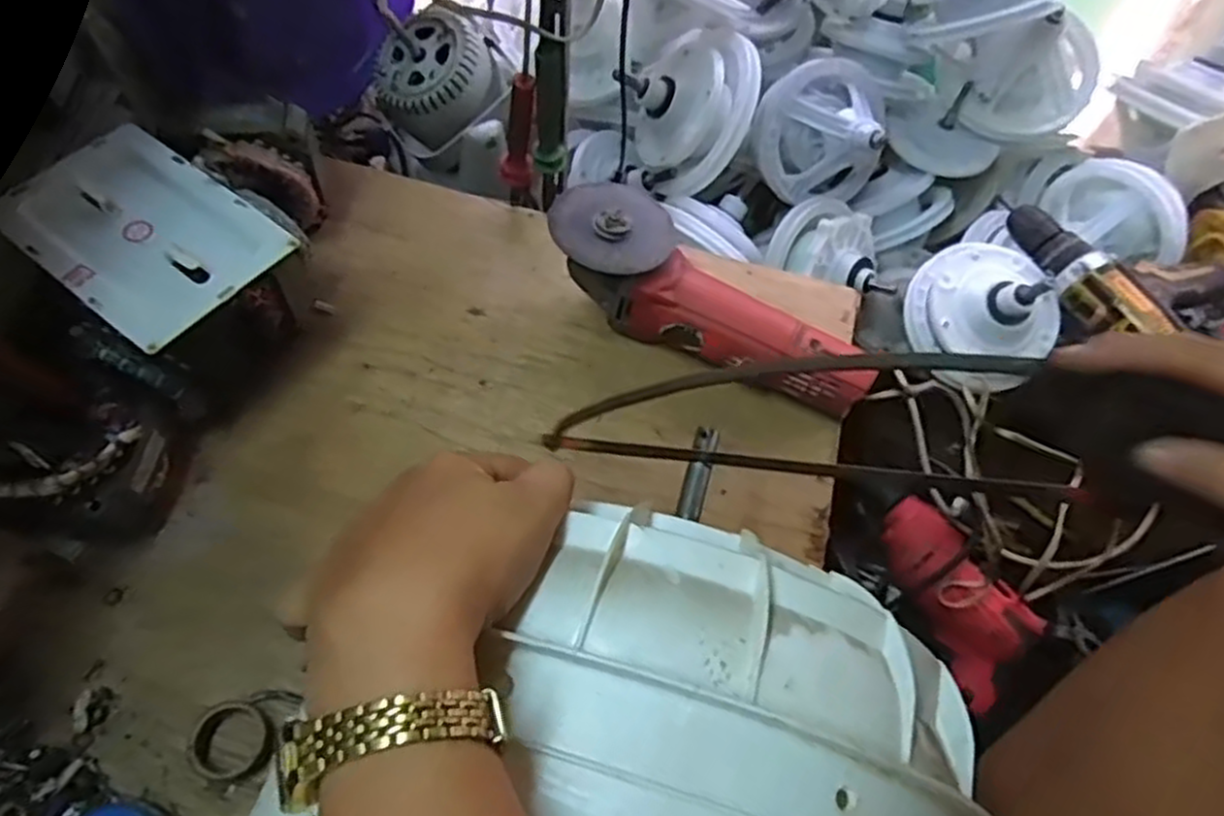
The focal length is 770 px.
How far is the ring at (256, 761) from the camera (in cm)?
48.5
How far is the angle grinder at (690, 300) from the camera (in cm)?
62.9
